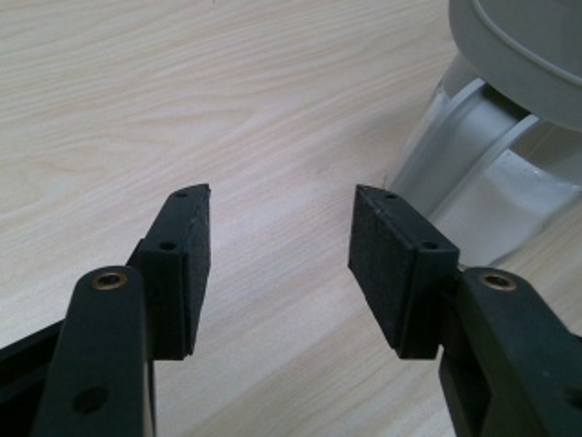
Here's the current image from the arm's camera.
Looking through the camera, the spot at pixel <524, 181> is about 153 mm away.
Looking through the camera, the spot at pixel <317, 283> is about 181 mm away.
The image puts the spot at pixel <53, 24> at a depth of 255 mm.
Seen from the camera, the spot at pixel <493, 208> lies at a depth of 164 mm.
Of the pair the spot at pixel <410, 301> and the spot at pixel <570, 368>, the one farther out is the spot at pixel <410, 301>.
